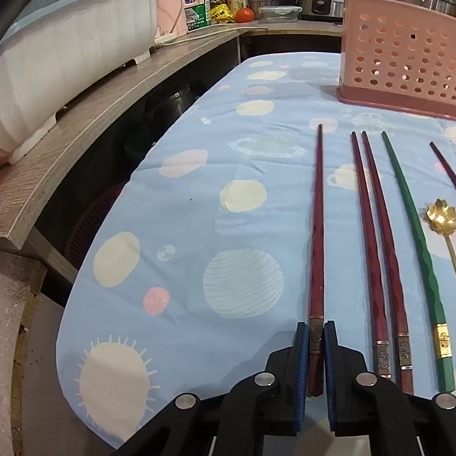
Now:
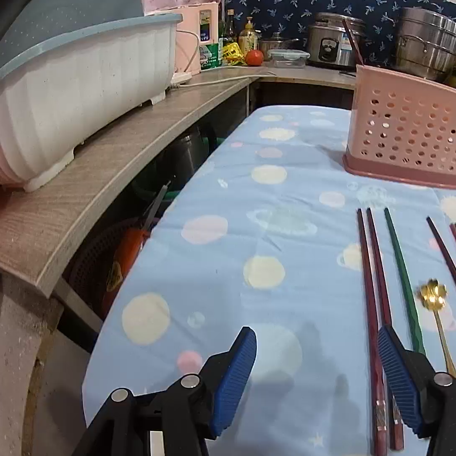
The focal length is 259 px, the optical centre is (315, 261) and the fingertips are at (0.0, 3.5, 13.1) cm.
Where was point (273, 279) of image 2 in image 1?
[254, 202]
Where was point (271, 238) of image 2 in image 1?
[254, 162]
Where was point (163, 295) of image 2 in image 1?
[135, 232]
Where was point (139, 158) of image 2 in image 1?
[117, 105]
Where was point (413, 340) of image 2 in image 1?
[421, 267]
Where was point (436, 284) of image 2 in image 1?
[444, 204]
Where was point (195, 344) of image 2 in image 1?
[163, 280]
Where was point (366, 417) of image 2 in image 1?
[365, 361]
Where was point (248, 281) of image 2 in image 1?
[225, 205]
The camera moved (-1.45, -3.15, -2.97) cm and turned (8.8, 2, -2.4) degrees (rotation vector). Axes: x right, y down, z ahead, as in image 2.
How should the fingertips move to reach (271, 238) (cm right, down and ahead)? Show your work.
Match in image 1: (254, 162)
Lens distortion: too large to triangulate
Depth by eye: about 23.9 cm
Right of the camera = (x - centre x) * depth / focal length = (271 - 315) * 23.9 / 259 = -4.1 cm
Down from the camera = (y - centre y) * depth / focal length = (238 - 261) * 23.9 / 259 = -2.1 cm
From the fingertips = (right, down, depth) - fingertips = (-4.1, -2.1, 23.9) - (0.0, 3.5, 13.1) = (-4.1, -5.6, 10.8) cm
Between the fingers? no
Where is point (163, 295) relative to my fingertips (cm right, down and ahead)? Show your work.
Match in image 1: (135, 232)
Lens distortion: too large to triangulate
Depth by eye: about 18.7 cm
Right of the camera: about -12.6 cm
Down from the camera: about 2.8 cm
From the fingertips = (right, down, depth) - fingertips = (-12.6, 2.8, 18.7) - (0.0, 3.5, 13.1) = (-12.6, -0.7, 5.6) cm
Between the fingers? no
